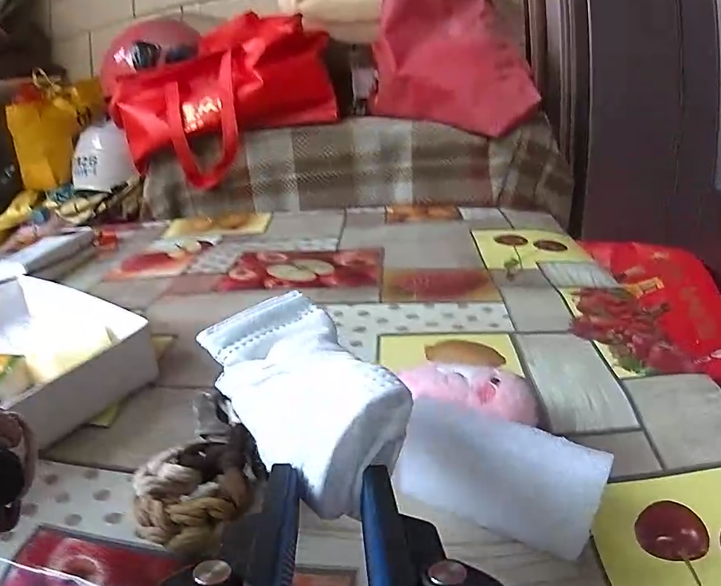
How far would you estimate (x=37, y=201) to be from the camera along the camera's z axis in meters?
0.949

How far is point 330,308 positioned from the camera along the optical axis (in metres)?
0.406

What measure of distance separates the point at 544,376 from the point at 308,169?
0.596m

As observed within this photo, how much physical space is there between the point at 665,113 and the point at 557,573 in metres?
0.769

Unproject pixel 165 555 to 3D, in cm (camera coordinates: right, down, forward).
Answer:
(-8.3, 11.2, 17.7)

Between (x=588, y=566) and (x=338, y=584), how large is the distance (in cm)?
10.4

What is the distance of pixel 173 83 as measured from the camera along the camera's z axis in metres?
0.769

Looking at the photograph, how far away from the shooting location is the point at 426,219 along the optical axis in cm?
62.6

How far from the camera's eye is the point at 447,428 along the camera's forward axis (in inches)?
7.53

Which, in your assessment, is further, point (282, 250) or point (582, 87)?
point (582, 87)

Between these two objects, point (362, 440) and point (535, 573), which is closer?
point (362, 440)

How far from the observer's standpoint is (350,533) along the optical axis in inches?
7.54

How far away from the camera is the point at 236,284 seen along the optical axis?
0.467m

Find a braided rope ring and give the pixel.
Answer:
[192, 498]

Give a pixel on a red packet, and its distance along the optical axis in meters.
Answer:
(677, 307), 0.579 meters

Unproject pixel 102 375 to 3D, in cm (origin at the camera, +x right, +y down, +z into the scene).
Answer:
(-16.0, 4.8, 27.1)

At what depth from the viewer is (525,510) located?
171 mm

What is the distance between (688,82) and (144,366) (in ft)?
2.793

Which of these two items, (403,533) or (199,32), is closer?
(403,533)

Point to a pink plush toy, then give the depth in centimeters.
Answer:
(478, 394), 21.7 centimeters

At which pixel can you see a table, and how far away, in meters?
(558, 370), 0.300 meters
